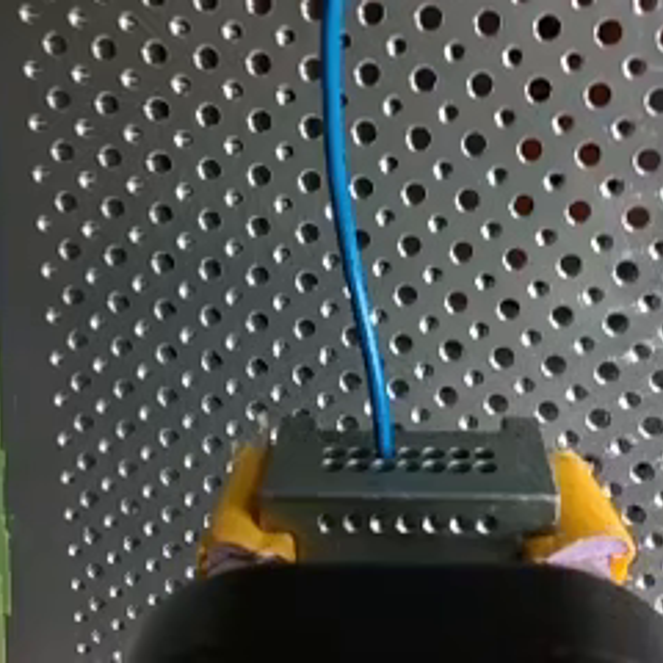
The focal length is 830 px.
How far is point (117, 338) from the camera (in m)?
0.354
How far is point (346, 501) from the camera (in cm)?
11.2
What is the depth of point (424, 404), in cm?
33.7
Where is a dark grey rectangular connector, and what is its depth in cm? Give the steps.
Position in the image: (446, 504)
Endpoints: (261, 489), (556, 492)
Apparent size = sqrt((556 - 261)**2 + (492 - 489)**2) = 295 px
Real size ~ 4.0 cm
Depth = focal length * real size / apparent size = 830 * 4.0 / 295 = 11.3 cm
